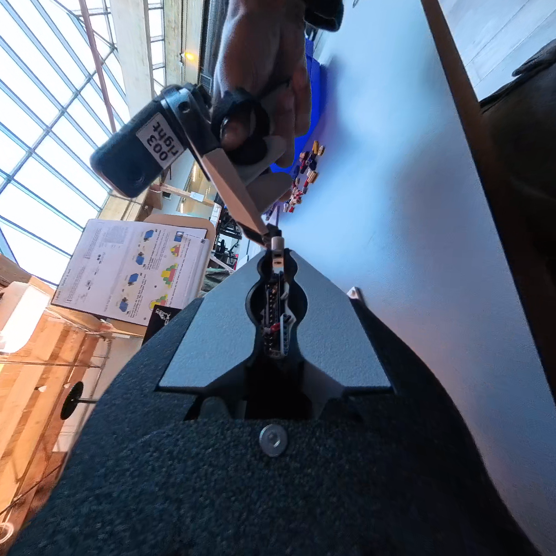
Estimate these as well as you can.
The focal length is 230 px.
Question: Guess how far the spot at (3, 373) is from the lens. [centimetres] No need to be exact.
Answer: 382 cm

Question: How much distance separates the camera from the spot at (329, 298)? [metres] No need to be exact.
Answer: 0.10 m

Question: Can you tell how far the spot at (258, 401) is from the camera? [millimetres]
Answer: 225 mm

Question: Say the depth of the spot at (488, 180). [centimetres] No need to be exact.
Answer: 12 cm

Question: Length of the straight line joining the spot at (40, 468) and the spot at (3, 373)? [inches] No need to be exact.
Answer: 107 in

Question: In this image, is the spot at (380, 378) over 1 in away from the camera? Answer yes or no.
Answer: yes

